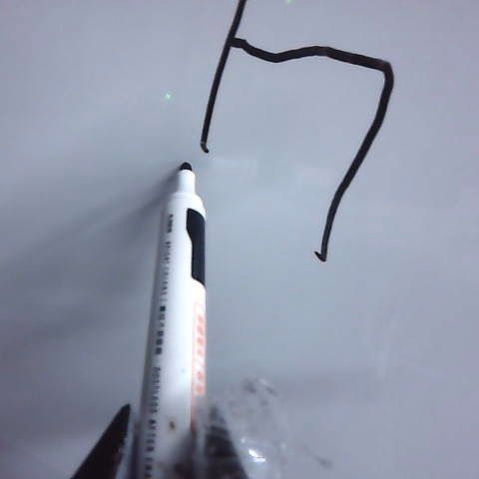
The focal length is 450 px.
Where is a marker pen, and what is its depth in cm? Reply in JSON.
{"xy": [175, 349], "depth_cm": 10.8}
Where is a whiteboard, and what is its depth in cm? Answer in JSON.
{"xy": [46, 119], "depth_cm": 19.4}
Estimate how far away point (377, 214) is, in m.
0.153
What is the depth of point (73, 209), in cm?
21.0
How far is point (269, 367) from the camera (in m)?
0.201
